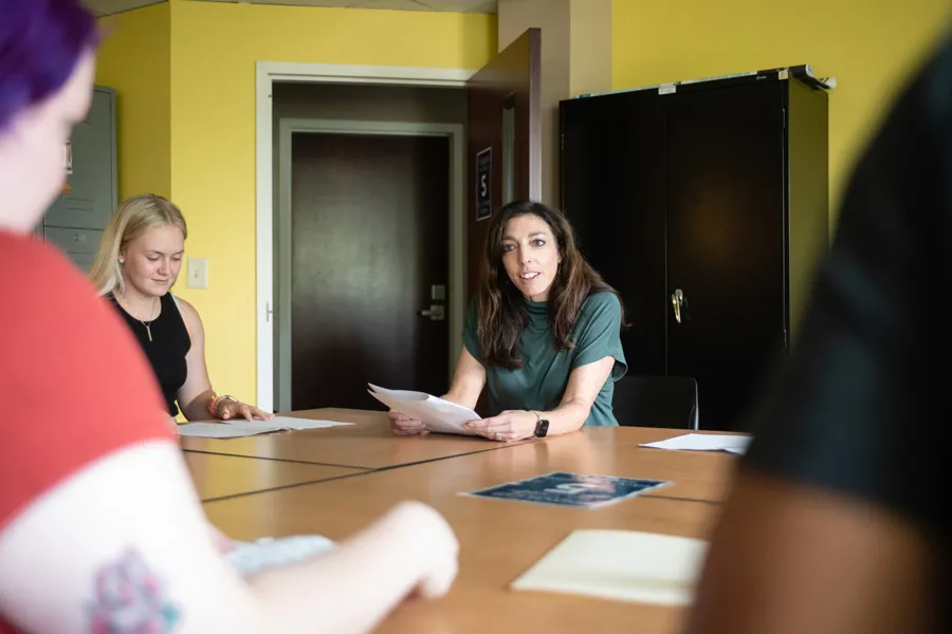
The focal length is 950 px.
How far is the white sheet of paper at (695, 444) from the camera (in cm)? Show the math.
Endpoints: (640, 444), (745, 451)
Real span ≈ 21.9 cm
Apparent span = √((745 − 640)² + (451 − 444)²) = 105 px
Depth = focal length × real span / apparent span = 950 × 21.9 / 105 = 198.1 cm
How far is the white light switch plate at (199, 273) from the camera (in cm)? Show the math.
Endpoints: (198, 257), (197, 288)
Real span ≈ 15.5 cm
Apparent span = √((198 − 197)² + (288 − 257)²) = 31 px
Depth = focal length × real span / apparent span = 950 × 15.5 / 31 = 475.0 cm
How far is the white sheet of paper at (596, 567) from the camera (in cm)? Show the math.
Endpoints: (513, 582), (691, 602)
Real span ≈ 18.1 cm
Apparent span = √((691 − 513)² + (602 − 582)²) = 179 px
Depth = focal length × real span / apparent span = 950 × 18.1 / 179 = 96.1 cm
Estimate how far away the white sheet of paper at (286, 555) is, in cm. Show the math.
Endpoints: (226, 560), (335, 544)
Real span ≈ 10.3 cm
Apparent span = √((335 − 226)² + (560 − 544)²) = 110 px
Depth = focal length × real span / apparent span = 950 × 10.3 / 110 = 89.0 cm
